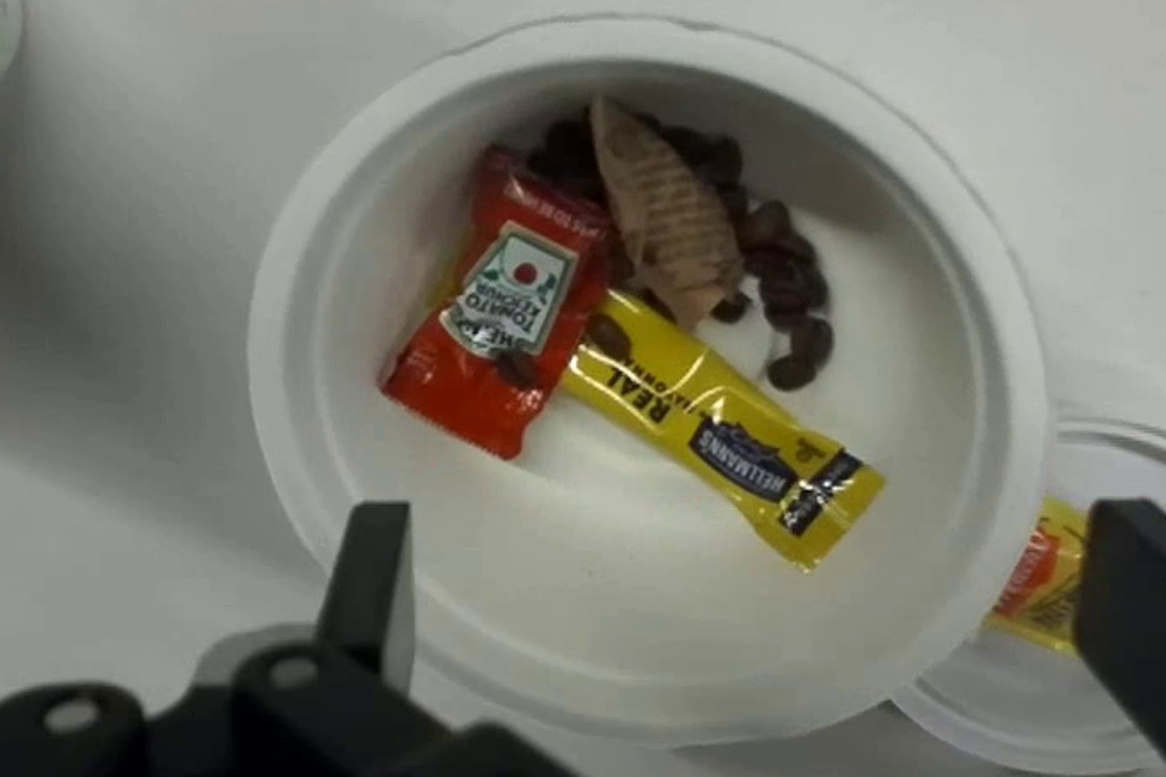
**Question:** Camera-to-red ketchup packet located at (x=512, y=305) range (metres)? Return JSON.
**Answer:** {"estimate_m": 0.258}

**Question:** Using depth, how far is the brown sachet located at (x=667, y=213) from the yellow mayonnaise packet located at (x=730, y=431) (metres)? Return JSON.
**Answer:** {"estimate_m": 0.049}

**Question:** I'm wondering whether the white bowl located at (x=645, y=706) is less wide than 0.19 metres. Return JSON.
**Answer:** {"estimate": true}

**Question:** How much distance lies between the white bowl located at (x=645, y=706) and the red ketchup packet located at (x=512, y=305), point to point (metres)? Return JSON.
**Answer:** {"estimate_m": 0.086}

